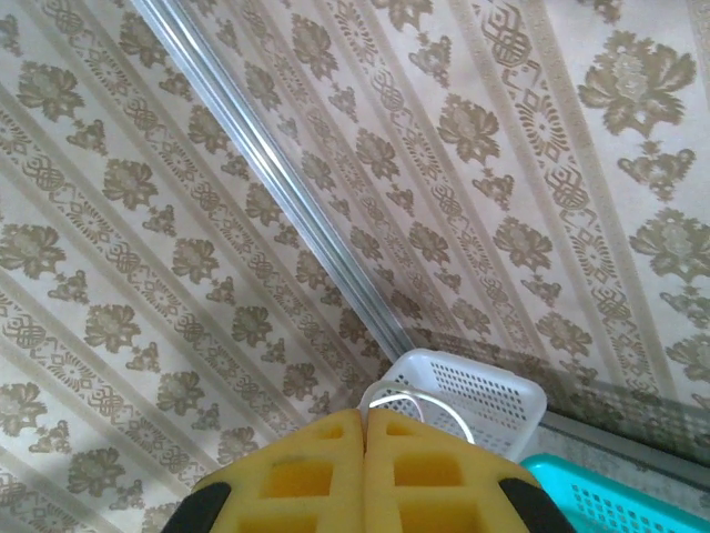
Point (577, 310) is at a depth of 46.2 centimeters.
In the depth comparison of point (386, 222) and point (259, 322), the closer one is point (386, 222).
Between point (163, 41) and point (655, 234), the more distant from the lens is point (163, 41).
